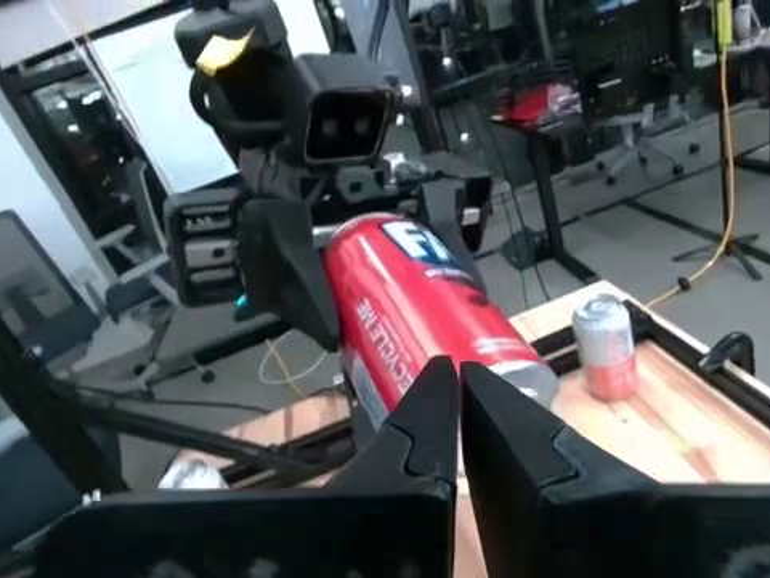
Q: To grasp the canned beverage at pixel x=603, y=331, what opening width is needed, in m?
A: 0.062
Q: what's the real distance the canned beverage at pixel x=603, y=331 to the red can at pixel x=417, y=313
[m]
A: 0.462
Q: Could you check which is nearer to the camera, the red can at pixel x=417, y=313 or the canned beverage at pixel x=603, y=331?
A: red can
